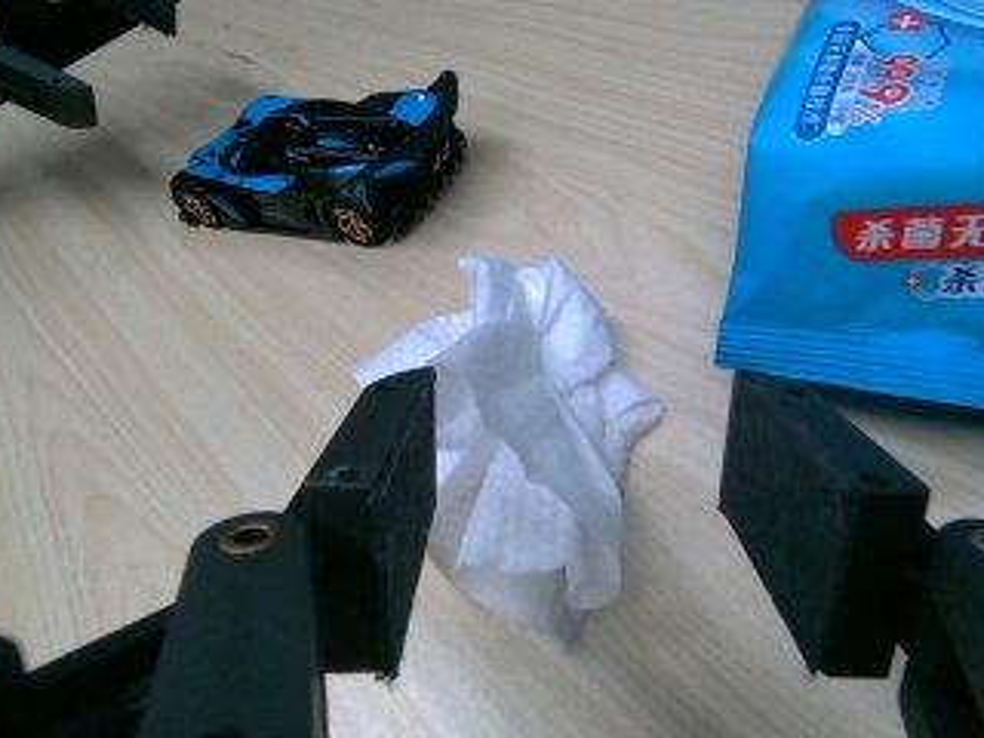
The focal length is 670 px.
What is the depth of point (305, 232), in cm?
26.9
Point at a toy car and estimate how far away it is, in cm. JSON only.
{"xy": [333, 170], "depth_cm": 24.7}
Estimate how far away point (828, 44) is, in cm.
15.1
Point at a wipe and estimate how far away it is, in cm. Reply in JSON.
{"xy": [545, 413], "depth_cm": 15.6}
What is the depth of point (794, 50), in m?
0.157
